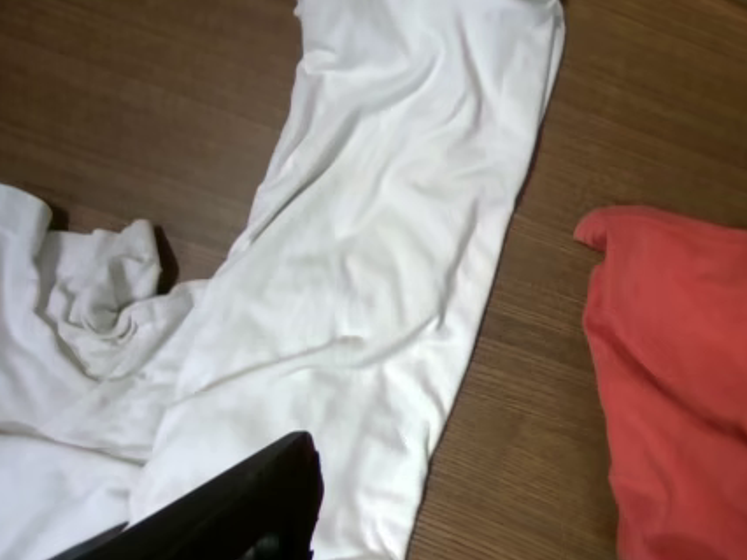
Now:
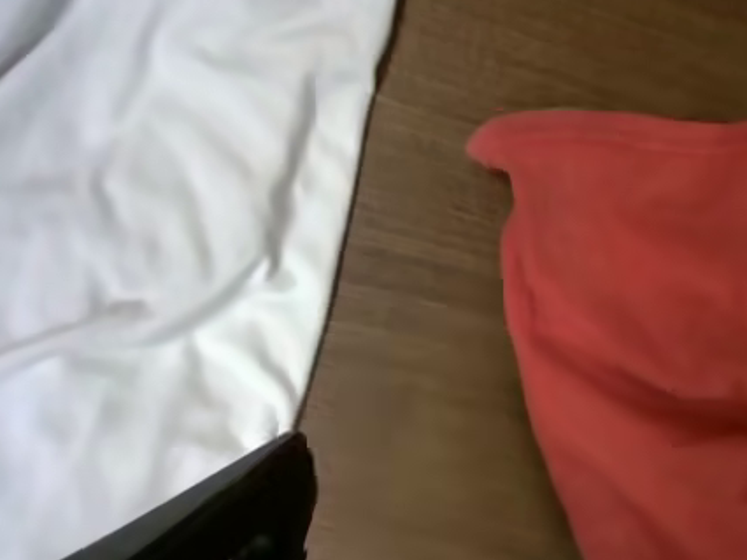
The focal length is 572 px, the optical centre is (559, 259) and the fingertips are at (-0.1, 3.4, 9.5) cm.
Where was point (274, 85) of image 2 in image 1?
[453, 205]
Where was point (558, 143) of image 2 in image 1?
[639, 224]
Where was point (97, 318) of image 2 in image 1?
[332, 345]
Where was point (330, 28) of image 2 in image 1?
[490, 172]
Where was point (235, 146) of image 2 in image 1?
[426, 243]
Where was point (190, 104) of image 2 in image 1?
[401, 216]
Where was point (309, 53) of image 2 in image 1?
[477, 187]
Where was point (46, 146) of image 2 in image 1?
[315, 238]
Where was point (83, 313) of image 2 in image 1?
[325, 341]
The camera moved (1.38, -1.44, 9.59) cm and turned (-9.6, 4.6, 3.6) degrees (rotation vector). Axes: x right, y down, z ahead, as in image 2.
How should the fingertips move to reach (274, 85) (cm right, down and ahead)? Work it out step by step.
Same point in image 1: (453, 205)
Lens distortion: small
Corrected for the turn = (453, 205) rotated by (9.6, -4.6, -3.6) degrees = (394, 113)
Parallax in x = 394 - 274 = 120 px
Pixels from centre = 394 - 559 = -165 px
Depth = (focal length * move right - pixels from centre * move ahead) / parallax = (572 * 1.38 - (-165) * 9.59) / 120 = (789.36 - (-1582.35)) / 120 = 2371.71 / 120 = 19.8 cm
Right of the camera ~ -10.0 cm
Down from the camera ~ -6.1 cm
From the fingertips = (right, down, depth) - fingertips = (-10.0, -6.1, 19.8) - (-0.1, 3.4, 9.5) = (-9.9, -9.5, 10.3) cm
Would the fingertips close on that exact spot? no
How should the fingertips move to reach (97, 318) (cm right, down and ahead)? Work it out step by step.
Same point in image 1: (332, 345)
Lens distortion: small
Corrected for the turn = (332, 345) rotated by (9.6, -4.6, -3.6) degrees = (283, 266)
Parallax in x = 283 - 97 = 186 px
Pixels from centre = 283 - 559 = -276 px
Depth = (focal length * move right - pixels from centre * move ahead) / parallax = (572 * 1.38 - (-276) * 9.59) / 186 = (789.36 - (-2646.84)) / 186 = 3436.2 / 186 = 18.5 cm
Right of the camera ~ -15.2 cm
Down from the camera ~ 1.9 cm
From the fingertips = (right, down, depth) - fingertips = (-15.2, 1.9, 18.5) - (-0.1, 3.4, 9.5) = (-15.1, -1.5, 9.0) cm
Would the fingertips close on that exact spot? no
